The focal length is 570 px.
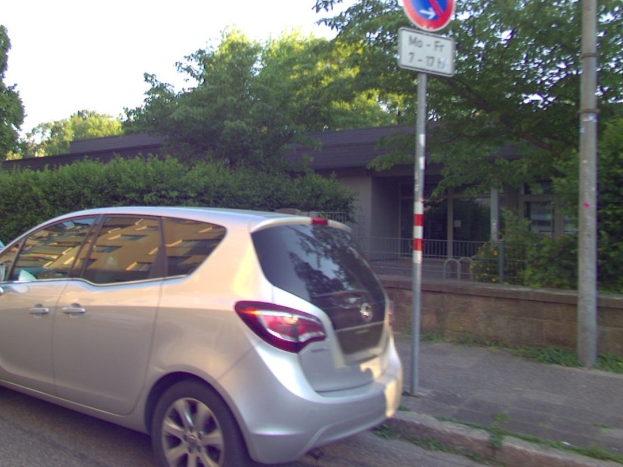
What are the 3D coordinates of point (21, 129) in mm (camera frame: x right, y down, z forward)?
(-13268, -4613, 24404)

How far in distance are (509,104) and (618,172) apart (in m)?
4.02

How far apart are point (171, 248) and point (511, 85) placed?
811cm

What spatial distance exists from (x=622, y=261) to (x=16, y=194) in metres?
12.0

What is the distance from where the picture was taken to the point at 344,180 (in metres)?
19.6

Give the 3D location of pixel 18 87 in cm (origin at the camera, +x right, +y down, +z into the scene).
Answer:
(-1363, -661, 2464)

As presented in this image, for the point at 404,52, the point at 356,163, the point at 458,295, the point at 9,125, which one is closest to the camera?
the point at 404,52

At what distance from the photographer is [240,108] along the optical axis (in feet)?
45.4

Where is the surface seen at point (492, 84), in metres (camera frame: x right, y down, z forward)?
(3.08, -2.54, 10.51)

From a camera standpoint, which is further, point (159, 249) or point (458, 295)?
point (458, 295)

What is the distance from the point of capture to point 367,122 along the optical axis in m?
15.1

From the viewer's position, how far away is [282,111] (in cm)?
1445

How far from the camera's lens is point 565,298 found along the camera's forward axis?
6536 mm

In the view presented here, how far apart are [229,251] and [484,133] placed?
9362 mm

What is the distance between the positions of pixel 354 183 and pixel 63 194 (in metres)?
10.3

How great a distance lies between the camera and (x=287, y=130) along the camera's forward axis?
1281cm

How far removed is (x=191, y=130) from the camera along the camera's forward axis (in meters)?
14.8

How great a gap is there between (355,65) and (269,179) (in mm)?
5006

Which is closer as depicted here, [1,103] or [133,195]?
[133,195]

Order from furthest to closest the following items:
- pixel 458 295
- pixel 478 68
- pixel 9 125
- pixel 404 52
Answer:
pixel 9 125, pixel 478 68, pixel 458 295, pixel 404 52

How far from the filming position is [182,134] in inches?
549

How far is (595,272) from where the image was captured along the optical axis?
23.2 feet

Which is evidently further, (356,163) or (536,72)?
(356,163)
